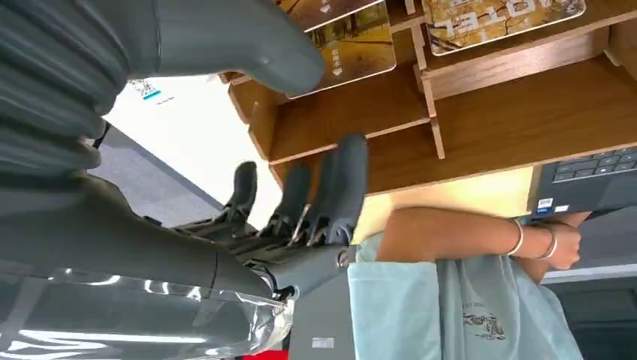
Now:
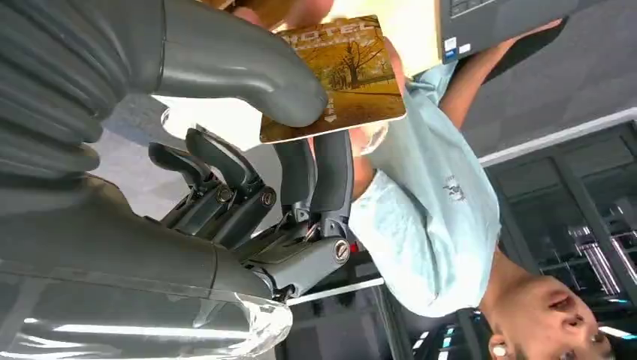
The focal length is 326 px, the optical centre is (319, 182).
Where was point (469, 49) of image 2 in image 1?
[566, 209]
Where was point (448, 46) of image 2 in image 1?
[542, 205]
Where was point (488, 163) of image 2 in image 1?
[550, 279]
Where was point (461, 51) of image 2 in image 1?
[557, 210]
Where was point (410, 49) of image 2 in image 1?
[496, 199]
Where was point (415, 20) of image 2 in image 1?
[510, 178]
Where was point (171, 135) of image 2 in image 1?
hidden
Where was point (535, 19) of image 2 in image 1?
out of view
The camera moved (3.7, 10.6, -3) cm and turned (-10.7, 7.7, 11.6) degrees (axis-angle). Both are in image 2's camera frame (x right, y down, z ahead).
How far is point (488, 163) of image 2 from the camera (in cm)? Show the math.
Same point in image 1: (550, 279)
Lens distortion: small
Without the rotation = (550, 279) rotated by (10.7, -7.7, -11.6) degrees = (493, 172)
Parallax in y = 172 - 163 = 9 px, too small to triangulate
Depth: about 345.5 cm
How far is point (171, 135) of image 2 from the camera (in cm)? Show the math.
Same point in image 1: hidden, so can't triangulate
Depth: about 168.2 cm
